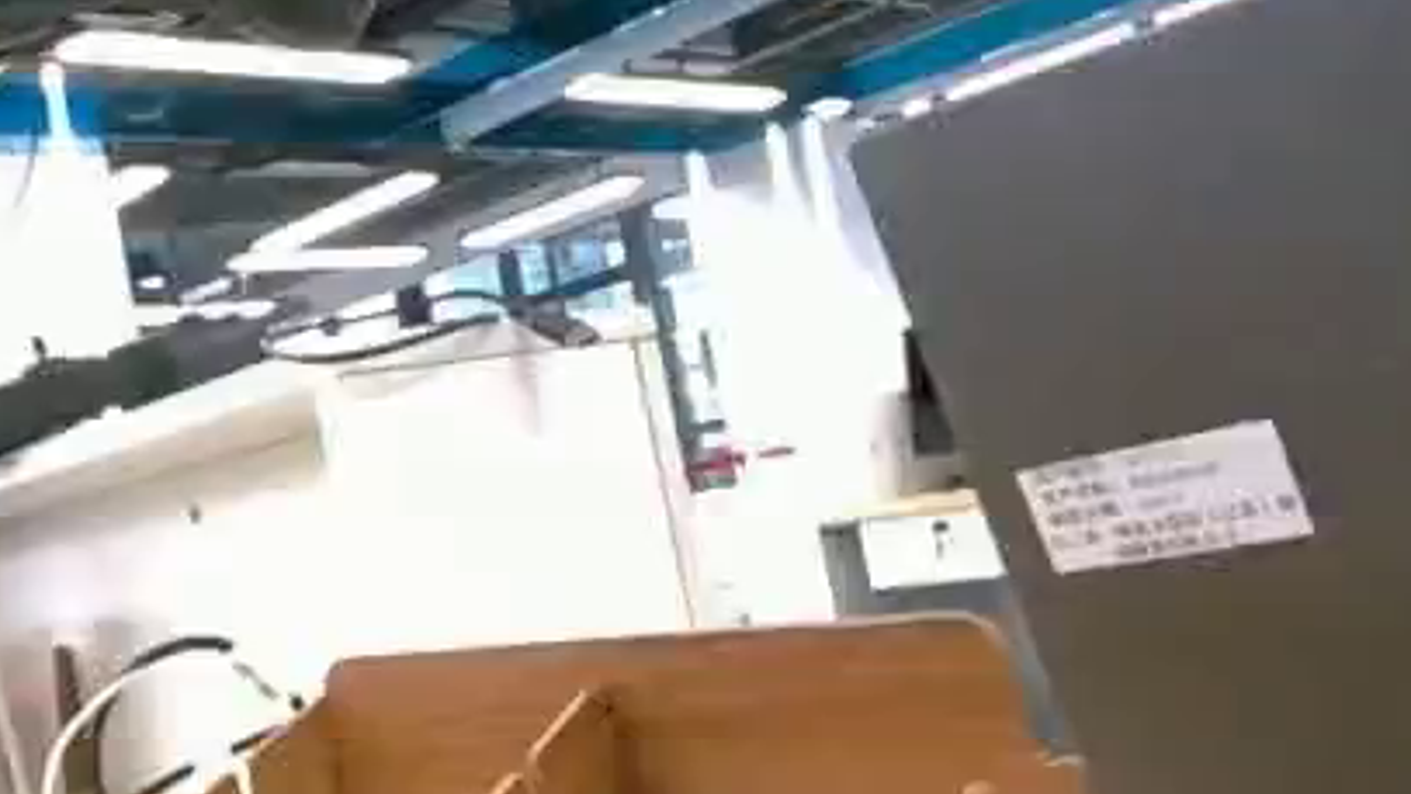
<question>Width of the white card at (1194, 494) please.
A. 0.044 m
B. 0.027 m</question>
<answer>B</answer>
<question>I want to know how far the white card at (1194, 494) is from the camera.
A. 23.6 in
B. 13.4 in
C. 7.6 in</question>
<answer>B</answer>
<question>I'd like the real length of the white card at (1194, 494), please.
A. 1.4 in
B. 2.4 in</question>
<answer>B</answer>
